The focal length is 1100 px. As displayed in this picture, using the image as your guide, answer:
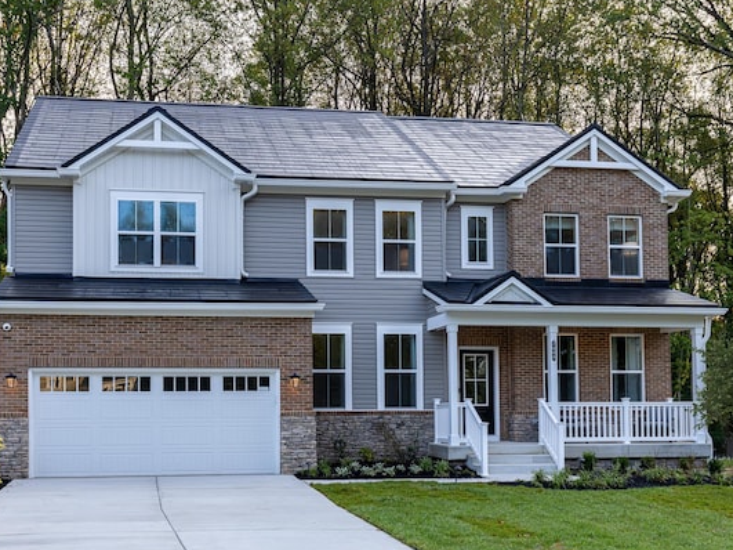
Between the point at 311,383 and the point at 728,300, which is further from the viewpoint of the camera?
the point at 728,300

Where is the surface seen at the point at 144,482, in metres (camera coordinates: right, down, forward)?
(-3.90, 3.65, 19.28)

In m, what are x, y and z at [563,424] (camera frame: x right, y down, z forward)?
(3.89, 2.95, 21.84)

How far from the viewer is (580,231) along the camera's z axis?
81.9 ft

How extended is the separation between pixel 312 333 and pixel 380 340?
5.16ft

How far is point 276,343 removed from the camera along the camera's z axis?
2134 cm

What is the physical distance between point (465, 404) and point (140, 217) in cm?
754

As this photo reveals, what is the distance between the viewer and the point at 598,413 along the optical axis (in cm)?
2276

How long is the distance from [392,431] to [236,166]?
252 inches

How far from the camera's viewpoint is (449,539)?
1334 centimetres

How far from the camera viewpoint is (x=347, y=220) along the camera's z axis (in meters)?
23.8

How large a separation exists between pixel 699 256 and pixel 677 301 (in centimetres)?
1646

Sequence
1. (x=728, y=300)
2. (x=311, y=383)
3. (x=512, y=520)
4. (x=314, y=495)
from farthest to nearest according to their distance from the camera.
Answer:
(x=728, y=300) → (x=311, y=383) → (x=314, y=495) → (x=512, y=520)

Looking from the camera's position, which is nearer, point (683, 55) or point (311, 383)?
point (311, 383)

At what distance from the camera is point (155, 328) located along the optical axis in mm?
20795

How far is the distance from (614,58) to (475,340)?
19.2 m

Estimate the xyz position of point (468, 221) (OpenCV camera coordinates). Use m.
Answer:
(2.28, -1.19, 24.68)

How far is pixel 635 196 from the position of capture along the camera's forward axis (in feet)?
83.0

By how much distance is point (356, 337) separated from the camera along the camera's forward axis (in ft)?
77.2

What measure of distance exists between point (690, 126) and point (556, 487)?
23.6 metres

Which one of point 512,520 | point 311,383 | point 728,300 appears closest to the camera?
point 512,520

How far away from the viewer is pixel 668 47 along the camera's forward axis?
40.0m
